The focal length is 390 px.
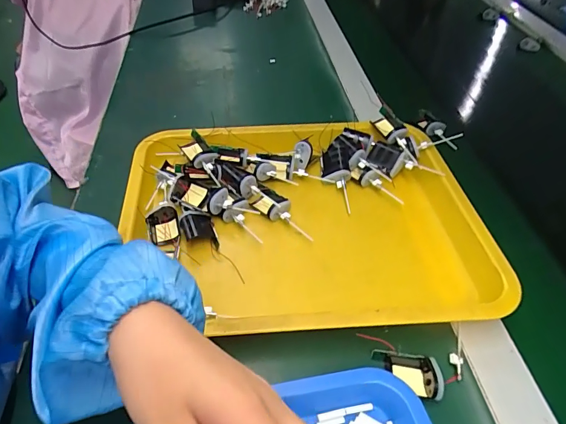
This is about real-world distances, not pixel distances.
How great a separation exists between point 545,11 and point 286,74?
71.4 centimetres

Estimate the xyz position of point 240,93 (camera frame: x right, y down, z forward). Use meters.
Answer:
(-0.092, -0.253, 0.832)

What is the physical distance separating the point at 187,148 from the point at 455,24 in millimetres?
1064

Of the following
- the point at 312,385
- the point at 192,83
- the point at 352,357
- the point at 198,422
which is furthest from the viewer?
the point at 192,83

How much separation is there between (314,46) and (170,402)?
747 mm

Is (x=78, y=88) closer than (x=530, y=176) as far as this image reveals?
Yes

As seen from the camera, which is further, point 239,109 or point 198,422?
point 239,109

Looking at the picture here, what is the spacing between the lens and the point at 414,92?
4.412ft

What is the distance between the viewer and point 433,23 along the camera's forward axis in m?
1.322

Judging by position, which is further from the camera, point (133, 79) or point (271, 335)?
point (133, 79)

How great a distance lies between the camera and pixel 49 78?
1.024 meters

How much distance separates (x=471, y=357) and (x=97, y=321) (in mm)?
327

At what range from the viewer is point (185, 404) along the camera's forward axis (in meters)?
0.168

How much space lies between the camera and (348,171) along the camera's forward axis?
50.5 cm

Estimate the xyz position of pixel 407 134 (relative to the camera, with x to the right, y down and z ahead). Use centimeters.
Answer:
(16.4, -10.4, 54.6)

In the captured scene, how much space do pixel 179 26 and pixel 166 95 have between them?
12.96 inches

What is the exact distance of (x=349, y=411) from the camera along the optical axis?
324 millimetres

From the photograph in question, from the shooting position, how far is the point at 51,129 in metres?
1.151

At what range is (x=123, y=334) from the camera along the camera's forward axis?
19.0cm

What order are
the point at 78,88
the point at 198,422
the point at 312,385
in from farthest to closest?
the point at 78,88 > the point at 312,385 > the point at 198,422

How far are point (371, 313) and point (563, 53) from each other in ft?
2.707

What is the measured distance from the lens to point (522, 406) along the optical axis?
34.3 centimetres

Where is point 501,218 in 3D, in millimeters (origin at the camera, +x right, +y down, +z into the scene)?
(633, 19, 1217)
